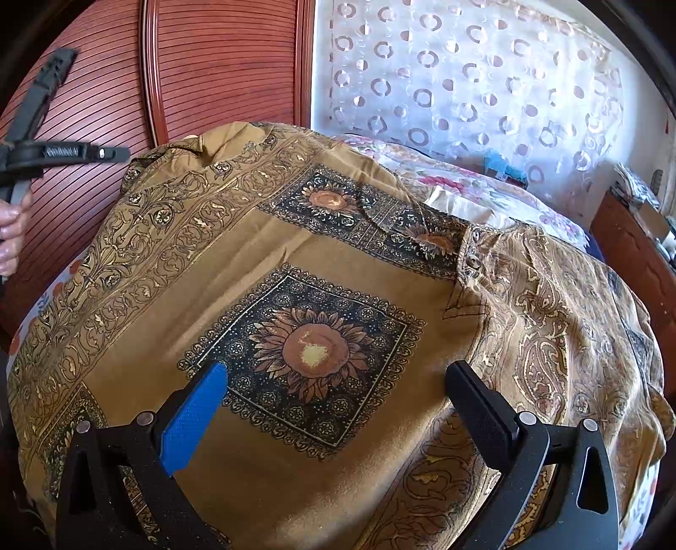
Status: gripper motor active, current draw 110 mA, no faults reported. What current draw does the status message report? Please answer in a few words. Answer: 110 mA
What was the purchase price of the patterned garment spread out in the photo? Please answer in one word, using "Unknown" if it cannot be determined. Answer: Unknown
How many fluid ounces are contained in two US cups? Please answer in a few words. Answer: 16 US fluid ounces
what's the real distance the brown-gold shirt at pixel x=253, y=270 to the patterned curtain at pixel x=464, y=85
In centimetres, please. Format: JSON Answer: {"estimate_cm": 185.7}
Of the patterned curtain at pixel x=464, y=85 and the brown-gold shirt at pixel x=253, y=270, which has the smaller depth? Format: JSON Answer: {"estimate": "brown-gold shirt"}
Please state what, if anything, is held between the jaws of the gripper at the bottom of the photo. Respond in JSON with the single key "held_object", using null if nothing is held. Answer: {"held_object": null}
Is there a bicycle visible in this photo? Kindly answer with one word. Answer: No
